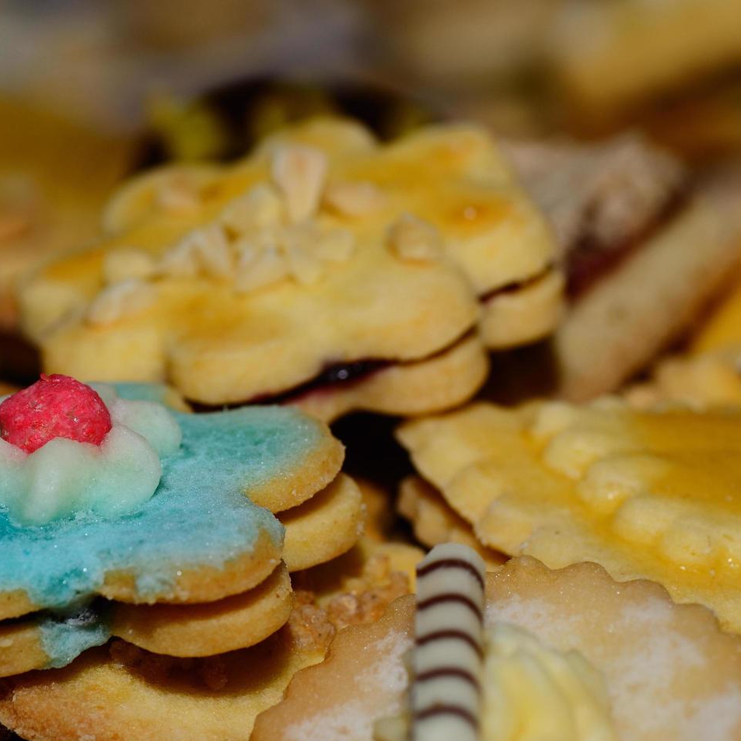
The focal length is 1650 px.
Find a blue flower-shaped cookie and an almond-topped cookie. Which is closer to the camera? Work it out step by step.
Blue flower-shaped cookie: pixel (92, 546), depth ≈ 13.6 cm
Almond-topped cookie: pixel (308, 273), depth ≈ 16.9 cm
Compare the depths: 13.6 < 16.9
Answer: blue flower-shaped cookie
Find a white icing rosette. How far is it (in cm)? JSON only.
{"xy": [59, 464], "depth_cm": 13.8}
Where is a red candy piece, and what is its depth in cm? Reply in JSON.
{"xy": [54, 414], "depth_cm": 14.3}
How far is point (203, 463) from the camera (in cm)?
14.7
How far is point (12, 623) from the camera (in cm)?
13.5
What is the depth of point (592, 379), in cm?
19.7
